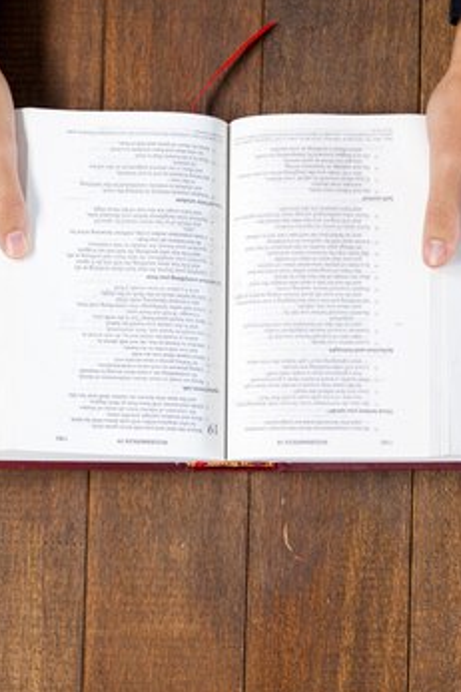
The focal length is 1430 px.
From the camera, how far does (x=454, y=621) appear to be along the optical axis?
1.10 m

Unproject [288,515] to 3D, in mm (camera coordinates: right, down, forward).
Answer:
(44, 129, 1100)

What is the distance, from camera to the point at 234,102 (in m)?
1.10

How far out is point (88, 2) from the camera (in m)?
1.11

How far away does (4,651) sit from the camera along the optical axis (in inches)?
43.3

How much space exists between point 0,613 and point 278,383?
11.0 inches

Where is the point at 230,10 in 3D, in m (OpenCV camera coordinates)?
(0.00, -0.26, 1.11)

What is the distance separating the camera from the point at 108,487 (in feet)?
3.60

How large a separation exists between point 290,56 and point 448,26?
0.13 metres

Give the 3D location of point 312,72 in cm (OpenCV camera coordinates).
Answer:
(6, -21, 111)

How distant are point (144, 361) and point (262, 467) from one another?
0.12 metres

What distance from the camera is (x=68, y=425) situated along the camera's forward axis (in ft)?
3.36

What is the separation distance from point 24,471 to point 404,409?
0.96ft

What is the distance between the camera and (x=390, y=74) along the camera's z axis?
3.63ft

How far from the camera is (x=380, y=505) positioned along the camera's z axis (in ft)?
3.62

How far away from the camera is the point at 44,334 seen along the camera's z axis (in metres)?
1.03

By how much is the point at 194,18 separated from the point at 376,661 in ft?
1.69

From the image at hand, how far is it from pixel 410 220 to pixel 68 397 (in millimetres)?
278
